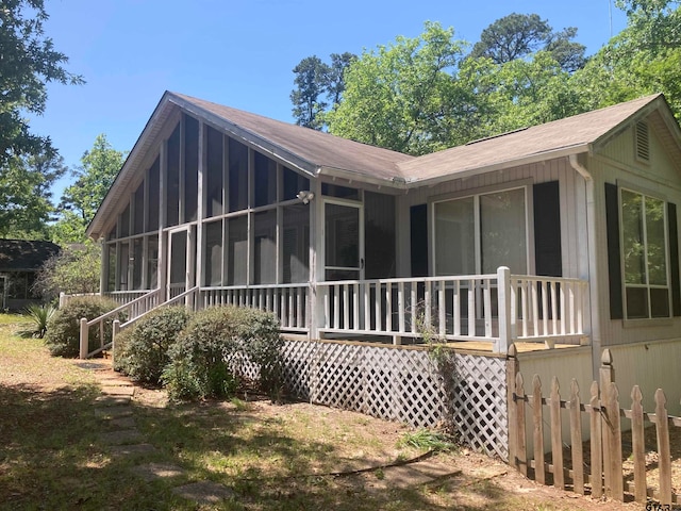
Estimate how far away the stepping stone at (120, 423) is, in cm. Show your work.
Opposite edges: (108, 424), (135, 422)
Physical size ≈ 32.9 cm
Apparent size = sqrt((135 - 108)^2 + (424 - 422)^2) = 27 px
Focal length ≈ 530 px
Depth = focal length * physical size / apparent size = 530 * 32.9 / 27 = 645.8 cm
